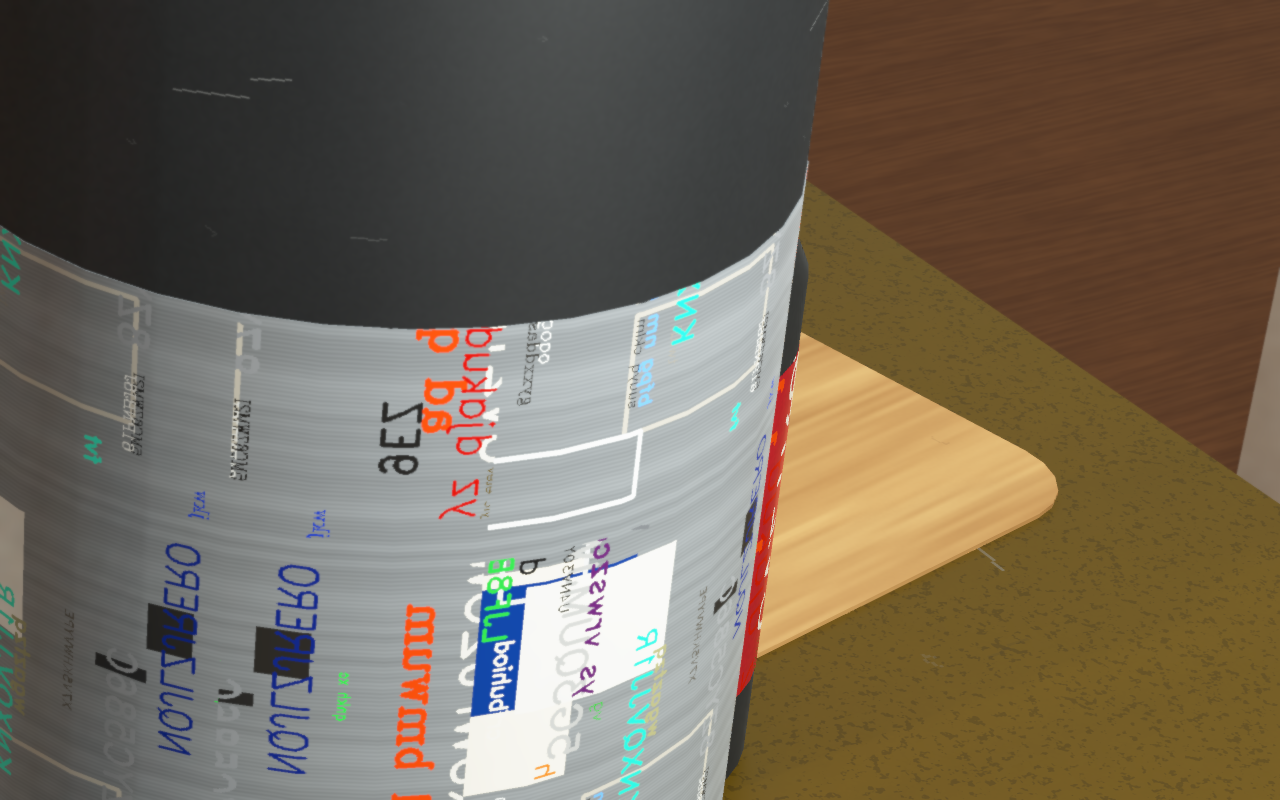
Query: Estimate depth: the surface at (x=652, y=739).
[A] 167 mm [B] 774 mm [C] 360 mm [D] 1667 mm
Result: C
Query: ok so the surface at (x=484, y=419) and the surface at (x=1167, y=332), which one is further away from the camera in this shot
[A] the surface at (x=484, y=419) [B] the surface at (x=1167, y=332)
Result: B
Query: At what distance from the camera does the surface at (x=483, y=157) appear?
[A] 739 mm [B] 313 mm [C] 204 mm [D] 481 mm
Result: B
